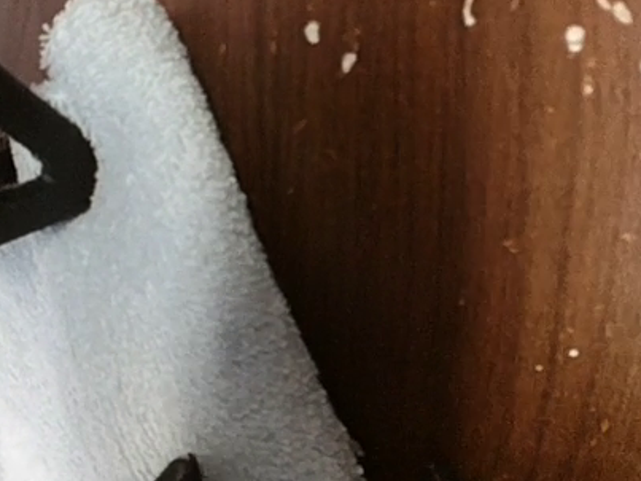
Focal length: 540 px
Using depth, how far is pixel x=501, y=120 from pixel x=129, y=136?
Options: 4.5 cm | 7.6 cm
7.6 cm

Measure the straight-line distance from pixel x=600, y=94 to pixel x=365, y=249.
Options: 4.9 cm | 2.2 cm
4.9 cm

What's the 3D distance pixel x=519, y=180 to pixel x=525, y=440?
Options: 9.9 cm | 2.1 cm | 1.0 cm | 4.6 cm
4.6 cm

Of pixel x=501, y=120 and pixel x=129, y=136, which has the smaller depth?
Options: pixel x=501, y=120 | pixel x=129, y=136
pixel x=501, y=120

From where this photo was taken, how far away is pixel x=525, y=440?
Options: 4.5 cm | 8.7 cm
8.7 cm

